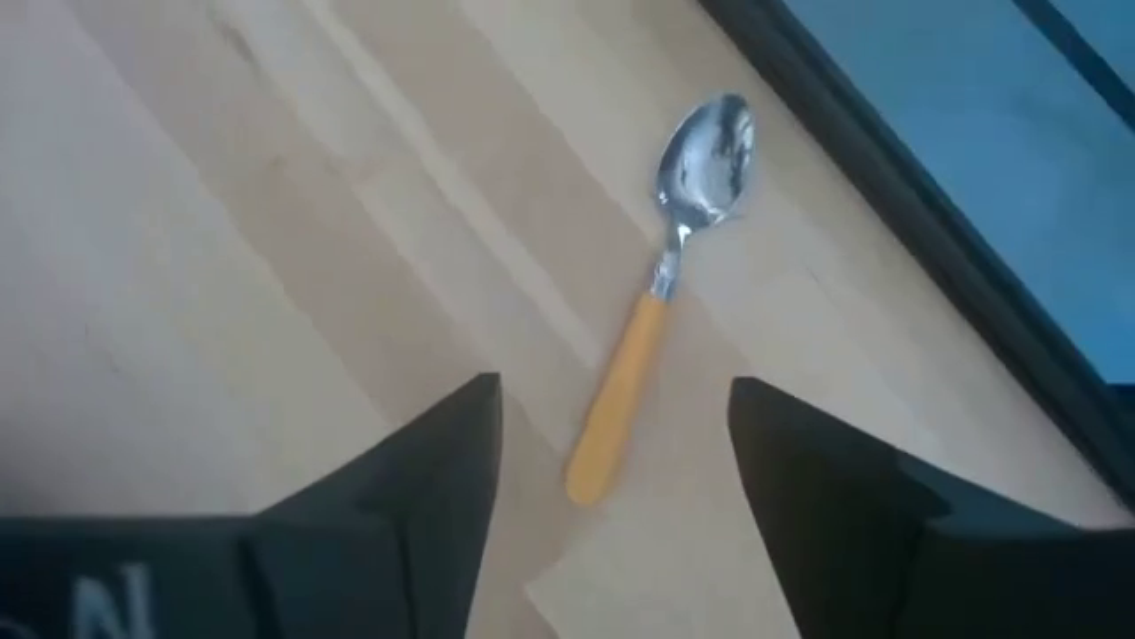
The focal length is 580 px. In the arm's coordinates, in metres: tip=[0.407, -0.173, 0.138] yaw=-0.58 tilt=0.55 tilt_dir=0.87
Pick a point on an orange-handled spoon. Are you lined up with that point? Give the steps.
Orange-handled spoon: at (655, 307)
Spot straight below the gripper: (571, 426)
Gap right in the picture ≈ 0.037 m
Gap up in the picture ≈ 0.053 m
Picture right, in the arm's axes = (cos(yaw), sin(yaw)) = (cos(-0.58), sin(-0.58)) = (0.836, -0.548)
Picture up, in the arm's axes = (-sin(yaw), cos(yaw)) = (0.548, 0.836)
Move = gap right × picture right + gap up × picture up = 0.037 × (0.836, -0.548) + 0.053 × (0.548, 0.836) = (0.060, 0.024) m
Goal = tip + move = (0.407, -0.173) + (0.060, 0.024) = (0.467, -0.149) m
Length of the move = √(0.060² + 0.024²) = 0.065 m
Lined up (within 0.02 m)? 0.065 ≥ 0.02, so no
